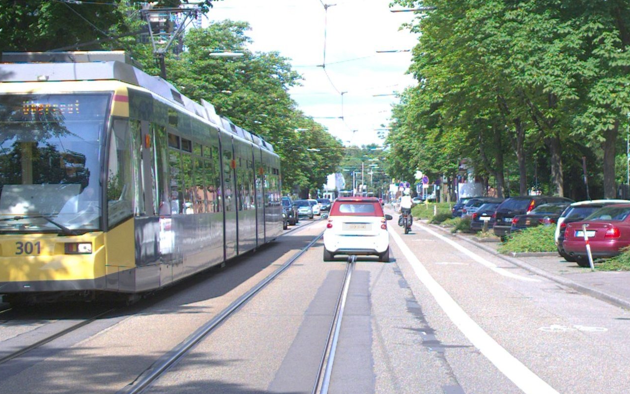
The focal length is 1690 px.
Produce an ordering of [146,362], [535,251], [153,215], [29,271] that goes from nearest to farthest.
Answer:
[146,362]
[29,271]
[153,215]
[535,251]

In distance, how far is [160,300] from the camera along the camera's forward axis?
25.5 metres

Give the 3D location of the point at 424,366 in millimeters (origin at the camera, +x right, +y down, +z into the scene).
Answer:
(1000, 1530, 15430)

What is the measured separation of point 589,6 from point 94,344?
29.6 metres

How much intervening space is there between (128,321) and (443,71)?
5431cm

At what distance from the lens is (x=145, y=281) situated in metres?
21.8

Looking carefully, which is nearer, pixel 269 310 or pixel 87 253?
pixel 87 253

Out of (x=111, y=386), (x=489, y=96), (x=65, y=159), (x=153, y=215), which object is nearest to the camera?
(x=111, y=386)

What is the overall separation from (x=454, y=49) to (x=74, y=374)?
6077cm

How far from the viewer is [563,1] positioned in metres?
45.5

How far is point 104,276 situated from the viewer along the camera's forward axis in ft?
68.8

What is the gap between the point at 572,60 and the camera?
145 ft

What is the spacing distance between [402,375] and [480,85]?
56.9 m

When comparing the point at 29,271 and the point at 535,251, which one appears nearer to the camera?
the point at 29,271

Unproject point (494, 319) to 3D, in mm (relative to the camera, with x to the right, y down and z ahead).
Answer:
(2262, 1530, 21250)

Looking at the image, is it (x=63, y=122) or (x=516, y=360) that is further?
(x=63, y=122)

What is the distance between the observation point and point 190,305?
79.3 feet

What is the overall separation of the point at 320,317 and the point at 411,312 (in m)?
1.69

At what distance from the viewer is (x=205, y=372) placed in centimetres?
1480

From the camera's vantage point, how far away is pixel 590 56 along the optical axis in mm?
44594

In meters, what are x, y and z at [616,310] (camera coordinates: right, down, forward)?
(4.21, 1.57, 23.54)

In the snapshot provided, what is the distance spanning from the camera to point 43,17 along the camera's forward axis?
50053 mm

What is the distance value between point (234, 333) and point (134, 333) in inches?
44.0
